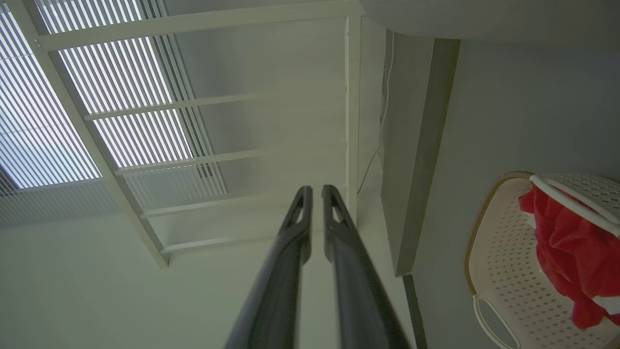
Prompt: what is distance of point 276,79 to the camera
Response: 94.4 centimeters

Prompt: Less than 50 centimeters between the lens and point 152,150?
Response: no

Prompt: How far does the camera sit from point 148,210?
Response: 93.3 centimeters

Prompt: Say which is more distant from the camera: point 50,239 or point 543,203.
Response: point 50,239

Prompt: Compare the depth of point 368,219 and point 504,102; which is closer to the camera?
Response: point 504,102

